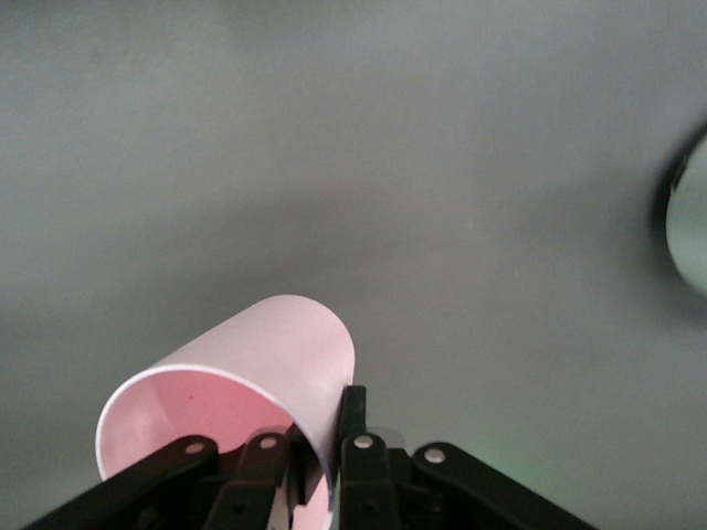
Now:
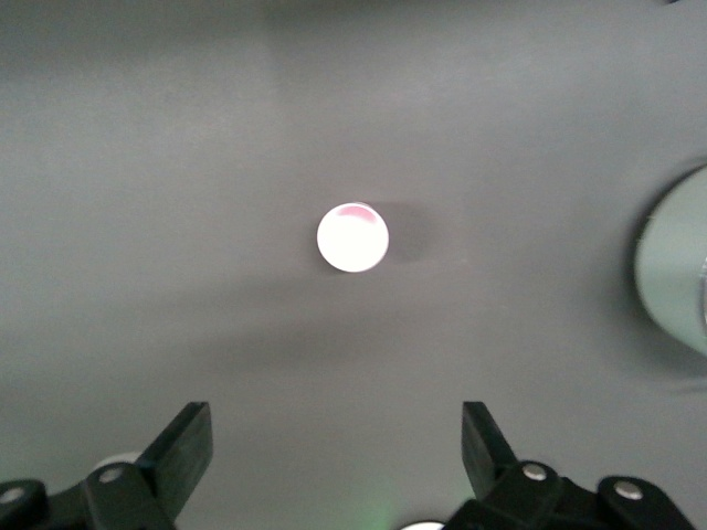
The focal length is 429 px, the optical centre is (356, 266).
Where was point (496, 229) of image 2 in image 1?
[506, 187]
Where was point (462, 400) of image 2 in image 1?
[471, 371]
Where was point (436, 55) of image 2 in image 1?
out of view
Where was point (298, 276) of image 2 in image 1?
[282, 257]
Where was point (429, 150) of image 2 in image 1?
[424, 99]
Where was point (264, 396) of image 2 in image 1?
hidden
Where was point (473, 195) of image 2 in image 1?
[478, 150]
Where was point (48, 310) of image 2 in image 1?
[3, 316]
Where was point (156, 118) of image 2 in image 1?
[85, 82]
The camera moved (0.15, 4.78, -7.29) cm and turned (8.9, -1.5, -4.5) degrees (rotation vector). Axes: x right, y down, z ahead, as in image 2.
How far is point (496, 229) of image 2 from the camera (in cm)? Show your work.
Same point in image 1: (506, 187)
Lens distortion: small
With the camera's turn undone = (506, 187) rotated by (-8.9, 1.5, 4.5) degrees = (520, 266)
Parallax in y = 266 - 229 = 37 px
Pixels from centre = 266 - 266 = 0 px
Depth = (focal length · move down - pixels from centre · move ahead) / parallax = (429 · 4.78 - 0 · (-7.29)) / 37 = (2050.62 - 0) / 37 = 2050.62 / 37 = 55.4 cm
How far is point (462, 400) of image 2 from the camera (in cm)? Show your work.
Same point in image 1: (471, 371)
Lens distortion: small
With the camera's turn undone = (471, 371) rotated by (-8.9, 1.5, 4.5) degrees = (478, 456)
Parallax in y = 456 - 400 = 56 px
Pixels from centre = 456 - 266 = 190 px
Depth = (focal length · move down - pixels from centre · move ahead) / parallax = (429 · 4.78 - 190 · (-7.29)) / 56 = (2050.62 - (-1385.1)) / 56 = 3435.72 / 56 = 61.4 cm
